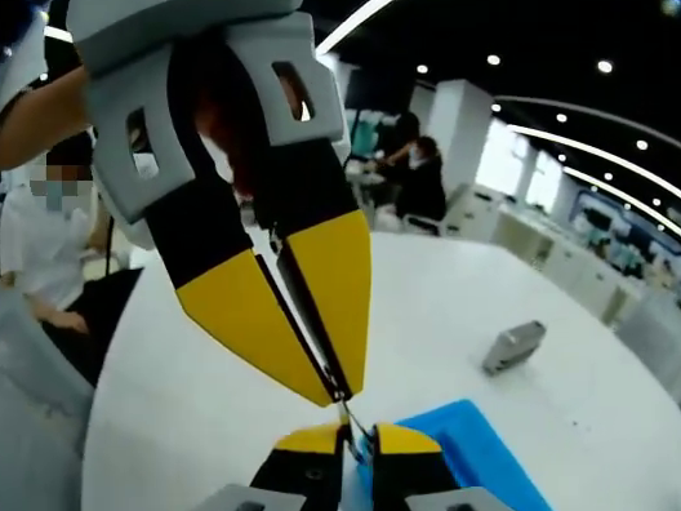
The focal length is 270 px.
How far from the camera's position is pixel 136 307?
12.59 inches

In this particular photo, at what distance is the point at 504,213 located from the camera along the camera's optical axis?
2563mm

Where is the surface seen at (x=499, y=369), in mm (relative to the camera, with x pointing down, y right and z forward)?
(160, 231, 320)

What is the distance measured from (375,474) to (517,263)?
1.04 meters

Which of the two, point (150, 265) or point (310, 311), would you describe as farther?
point (150, 265)

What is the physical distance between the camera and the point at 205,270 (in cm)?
6.0

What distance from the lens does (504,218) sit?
2585 millimetres

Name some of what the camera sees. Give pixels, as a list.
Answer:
- tweezers (350,417)

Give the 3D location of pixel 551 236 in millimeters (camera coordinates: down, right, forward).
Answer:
(-249, 2010, 2047)

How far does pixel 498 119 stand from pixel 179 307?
197.51 inches

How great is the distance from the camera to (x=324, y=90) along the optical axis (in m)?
0.07

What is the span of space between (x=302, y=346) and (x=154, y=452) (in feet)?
0.78

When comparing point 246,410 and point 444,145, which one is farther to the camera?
point 444,145

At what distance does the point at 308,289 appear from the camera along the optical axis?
0.220ft

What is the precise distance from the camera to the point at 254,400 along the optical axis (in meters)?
0.24

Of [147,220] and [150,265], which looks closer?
[147,220]

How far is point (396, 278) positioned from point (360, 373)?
1.625 ft

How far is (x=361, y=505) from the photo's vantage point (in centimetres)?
15.6
